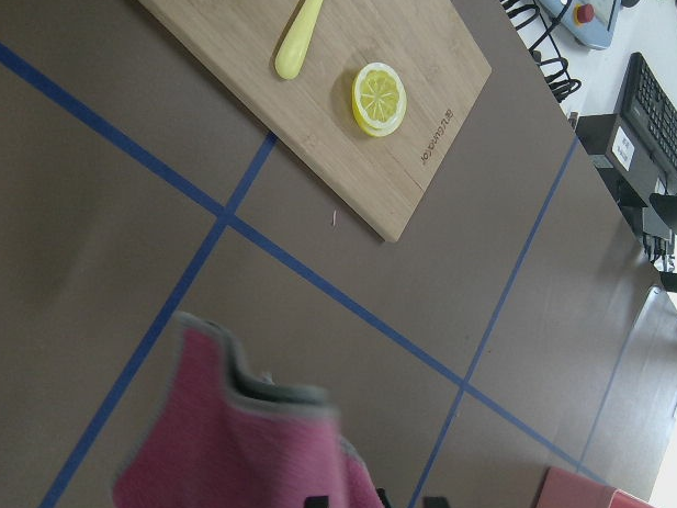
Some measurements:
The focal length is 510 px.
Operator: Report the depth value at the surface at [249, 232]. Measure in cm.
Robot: roughly 43.4 cm
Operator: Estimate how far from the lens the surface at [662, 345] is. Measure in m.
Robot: roughly 1.046 m
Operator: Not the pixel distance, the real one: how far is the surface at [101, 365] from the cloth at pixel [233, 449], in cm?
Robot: roughly 18.6 cm
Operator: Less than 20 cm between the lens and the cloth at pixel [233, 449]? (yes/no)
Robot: no
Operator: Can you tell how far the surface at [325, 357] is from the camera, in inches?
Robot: roughly 19.8 in
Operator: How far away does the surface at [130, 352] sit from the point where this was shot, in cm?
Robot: roughly 38.6 cm
